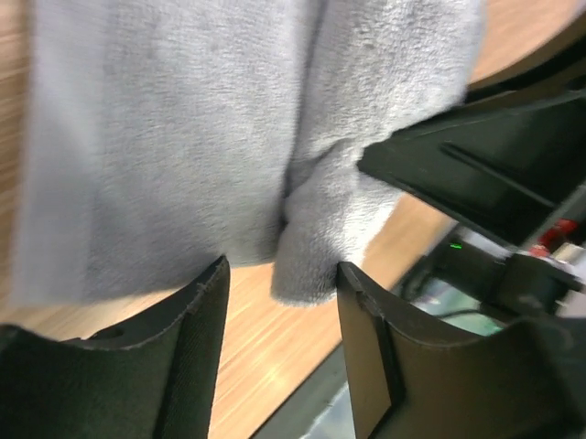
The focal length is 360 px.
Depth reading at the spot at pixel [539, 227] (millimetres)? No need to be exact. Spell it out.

One hundred forty millimetres

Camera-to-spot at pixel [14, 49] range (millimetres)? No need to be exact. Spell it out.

Eighty-one millimetres

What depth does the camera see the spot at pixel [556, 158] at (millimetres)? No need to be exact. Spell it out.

One hundred thirty-nine millimetres

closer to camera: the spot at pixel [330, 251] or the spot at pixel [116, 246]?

The spot at pixel [116, 246]

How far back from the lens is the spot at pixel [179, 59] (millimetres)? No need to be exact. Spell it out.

One hundred two millimetres

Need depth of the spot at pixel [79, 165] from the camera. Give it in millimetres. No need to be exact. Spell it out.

One hundred one millimetres

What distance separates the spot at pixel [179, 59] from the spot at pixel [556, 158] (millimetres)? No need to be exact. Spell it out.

One hundred forty-two millimetres

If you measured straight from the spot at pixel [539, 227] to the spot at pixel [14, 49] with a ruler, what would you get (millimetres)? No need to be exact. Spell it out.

One hundred seventy-six millimetres

